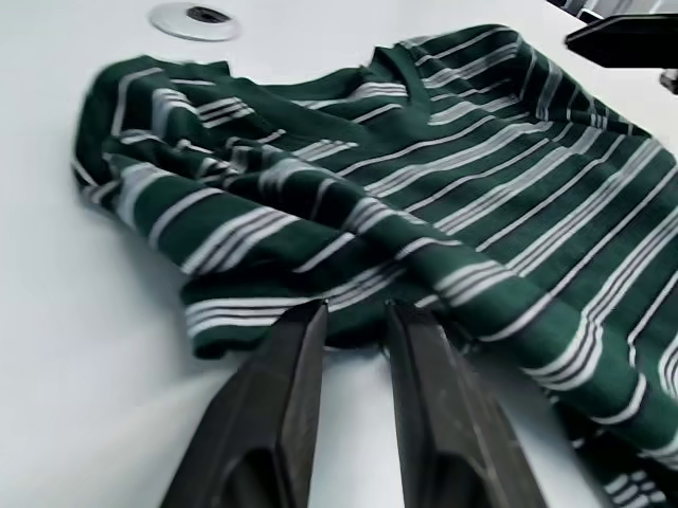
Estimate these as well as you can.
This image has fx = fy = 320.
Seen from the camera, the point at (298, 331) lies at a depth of 0.075 m.
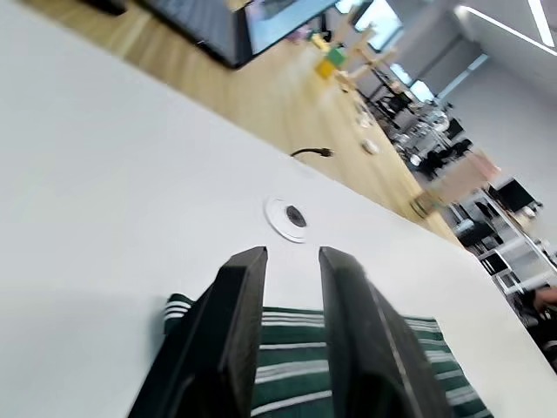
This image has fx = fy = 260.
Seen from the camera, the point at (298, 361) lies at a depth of 0.192 m.
